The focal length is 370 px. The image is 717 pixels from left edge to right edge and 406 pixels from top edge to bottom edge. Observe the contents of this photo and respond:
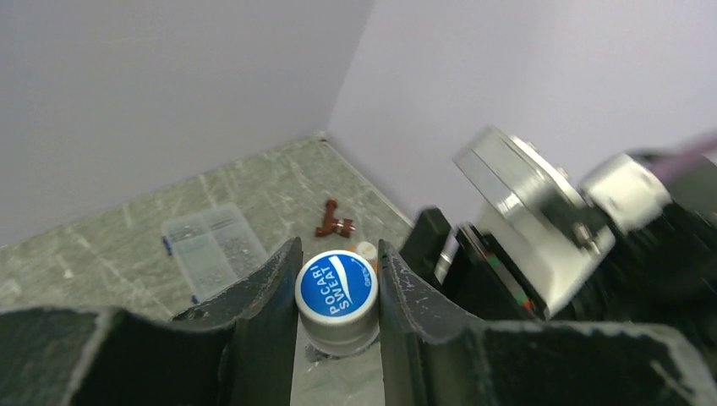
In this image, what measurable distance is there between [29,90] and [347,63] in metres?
0.603

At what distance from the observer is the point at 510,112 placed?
27.28 inches

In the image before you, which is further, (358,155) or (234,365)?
(358,155)

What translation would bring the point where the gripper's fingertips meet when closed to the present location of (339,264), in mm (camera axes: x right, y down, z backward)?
(0, 3, 21)

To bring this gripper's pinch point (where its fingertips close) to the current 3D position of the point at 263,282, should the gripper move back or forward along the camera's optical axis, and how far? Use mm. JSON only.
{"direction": "back", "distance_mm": 53}

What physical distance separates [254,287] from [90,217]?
0.670 meters

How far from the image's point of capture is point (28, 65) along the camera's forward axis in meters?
0.412

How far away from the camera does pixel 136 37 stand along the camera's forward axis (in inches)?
18.69

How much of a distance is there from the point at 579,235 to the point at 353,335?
89mm

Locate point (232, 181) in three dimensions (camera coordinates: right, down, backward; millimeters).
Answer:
(-264, -51, -773)

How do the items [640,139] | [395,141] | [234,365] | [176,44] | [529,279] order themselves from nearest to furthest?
[234,365]
[529,279]
[176,44]
[640,139]
[395,141]

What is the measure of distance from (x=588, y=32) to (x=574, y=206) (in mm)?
599

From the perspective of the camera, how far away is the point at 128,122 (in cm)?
55.4

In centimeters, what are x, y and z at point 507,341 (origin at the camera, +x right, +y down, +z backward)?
(1.3, 1.2, -3.2)

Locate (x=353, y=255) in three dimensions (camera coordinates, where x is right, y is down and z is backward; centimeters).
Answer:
(-0.1, 1.8, -13.1)

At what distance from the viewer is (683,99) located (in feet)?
1.756

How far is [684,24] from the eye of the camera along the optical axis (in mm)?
506

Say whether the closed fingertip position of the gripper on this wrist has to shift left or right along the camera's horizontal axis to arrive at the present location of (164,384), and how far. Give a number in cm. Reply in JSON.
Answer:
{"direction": "left", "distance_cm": 1.9}

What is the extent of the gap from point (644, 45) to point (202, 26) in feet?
2.155

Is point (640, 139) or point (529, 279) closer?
point (529, 279)

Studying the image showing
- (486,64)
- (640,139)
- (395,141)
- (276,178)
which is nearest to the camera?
(640,139)

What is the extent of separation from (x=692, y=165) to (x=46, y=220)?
755 millimetres

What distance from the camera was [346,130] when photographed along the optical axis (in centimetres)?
96.5

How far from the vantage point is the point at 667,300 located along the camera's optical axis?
17.5 cm

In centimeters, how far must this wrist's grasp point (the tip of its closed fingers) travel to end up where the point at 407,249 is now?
7.1

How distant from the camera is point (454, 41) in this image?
706 millimetres
